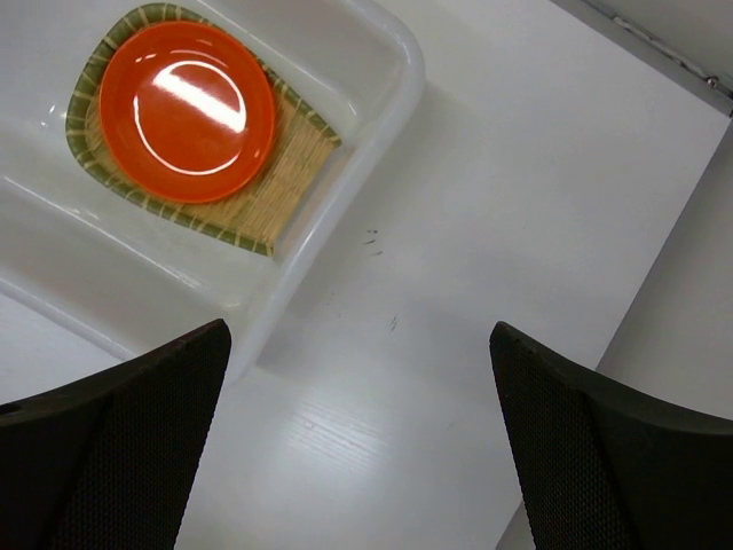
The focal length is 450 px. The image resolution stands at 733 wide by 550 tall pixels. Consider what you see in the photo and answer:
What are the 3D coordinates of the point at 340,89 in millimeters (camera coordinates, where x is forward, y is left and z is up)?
(422, 34, 171)

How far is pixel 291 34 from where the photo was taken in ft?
1.270

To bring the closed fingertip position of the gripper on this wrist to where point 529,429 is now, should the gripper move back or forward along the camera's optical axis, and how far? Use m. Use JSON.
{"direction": "back", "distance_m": 0.040}

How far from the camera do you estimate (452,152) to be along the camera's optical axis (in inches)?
17.93

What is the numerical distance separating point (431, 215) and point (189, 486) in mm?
376

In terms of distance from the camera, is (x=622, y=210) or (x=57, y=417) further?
(x=622, y=210)

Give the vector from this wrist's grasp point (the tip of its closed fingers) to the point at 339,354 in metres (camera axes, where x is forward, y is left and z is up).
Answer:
(0.319, 0.033, -0.067)

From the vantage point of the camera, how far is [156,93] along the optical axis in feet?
1.274

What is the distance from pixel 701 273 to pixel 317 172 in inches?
16.35

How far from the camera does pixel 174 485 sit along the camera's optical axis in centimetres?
10.9

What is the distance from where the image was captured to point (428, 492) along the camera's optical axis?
50.1 centimetres

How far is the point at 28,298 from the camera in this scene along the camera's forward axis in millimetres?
312

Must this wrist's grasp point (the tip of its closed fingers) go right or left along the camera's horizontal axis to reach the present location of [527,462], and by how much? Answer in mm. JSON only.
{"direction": "right", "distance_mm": 43}

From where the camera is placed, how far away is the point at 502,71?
0.450 meters

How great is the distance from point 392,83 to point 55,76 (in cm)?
31.1

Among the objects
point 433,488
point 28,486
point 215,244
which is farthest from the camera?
point 433,488

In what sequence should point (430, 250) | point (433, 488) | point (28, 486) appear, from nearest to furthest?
1. point (28, 486)
2. point (430, 250)
3. point (433, 488)

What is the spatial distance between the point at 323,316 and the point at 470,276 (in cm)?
15.9

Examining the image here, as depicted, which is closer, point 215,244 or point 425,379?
point 215,244

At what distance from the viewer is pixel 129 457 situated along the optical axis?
9.0cm

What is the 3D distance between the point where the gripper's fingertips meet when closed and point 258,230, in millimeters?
285

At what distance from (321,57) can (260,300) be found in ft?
0.732

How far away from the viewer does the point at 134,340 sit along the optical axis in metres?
0.324

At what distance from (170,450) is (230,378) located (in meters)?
0.228

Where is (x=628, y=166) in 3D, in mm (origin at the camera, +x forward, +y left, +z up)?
(478, -270, 113)

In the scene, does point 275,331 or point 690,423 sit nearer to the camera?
point 690,423

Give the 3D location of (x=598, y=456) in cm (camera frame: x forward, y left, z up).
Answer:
(7.5, -3.7, -3.1)
